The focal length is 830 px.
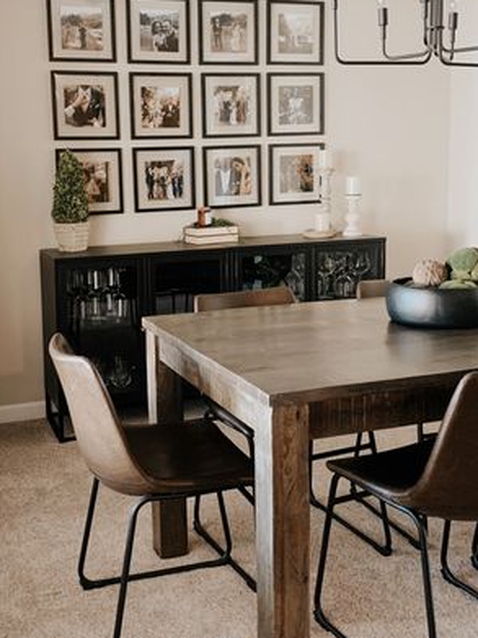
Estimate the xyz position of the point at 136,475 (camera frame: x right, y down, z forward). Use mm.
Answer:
(-262, 396, 2124)

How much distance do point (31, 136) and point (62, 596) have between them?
2417mm

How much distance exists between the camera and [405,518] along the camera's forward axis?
3220 millimetres

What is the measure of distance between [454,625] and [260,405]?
1.00m

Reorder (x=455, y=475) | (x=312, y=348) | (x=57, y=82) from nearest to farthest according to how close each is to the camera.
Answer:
(x=455, y=475) < (x=312, y=348) < (x=57, y=82)

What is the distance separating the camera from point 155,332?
8.74 feet

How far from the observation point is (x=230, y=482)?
225cm

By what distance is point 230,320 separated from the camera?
2.79 meters

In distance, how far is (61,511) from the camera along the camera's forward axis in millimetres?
3250

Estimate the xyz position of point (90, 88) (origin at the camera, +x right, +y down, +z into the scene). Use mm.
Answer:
(-770, -1195, 4207)

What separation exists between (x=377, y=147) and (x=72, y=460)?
2558mm

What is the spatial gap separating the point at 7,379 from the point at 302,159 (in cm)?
206

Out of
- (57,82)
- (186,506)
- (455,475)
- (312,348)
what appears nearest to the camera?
(455,475)

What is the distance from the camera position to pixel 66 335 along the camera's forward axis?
3.99 meters

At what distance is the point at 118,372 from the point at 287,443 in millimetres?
2360

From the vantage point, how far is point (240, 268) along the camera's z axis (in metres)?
4.34

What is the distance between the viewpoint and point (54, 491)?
3.45 metres

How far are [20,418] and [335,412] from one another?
9.05 feet

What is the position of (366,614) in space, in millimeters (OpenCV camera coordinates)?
(368, 859, 2514)

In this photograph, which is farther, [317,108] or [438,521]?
[317,108]

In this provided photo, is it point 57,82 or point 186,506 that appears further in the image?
point 57,82

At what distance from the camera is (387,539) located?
9.48 feet

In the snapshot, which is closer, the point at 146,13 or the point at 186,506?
the point at 186,506
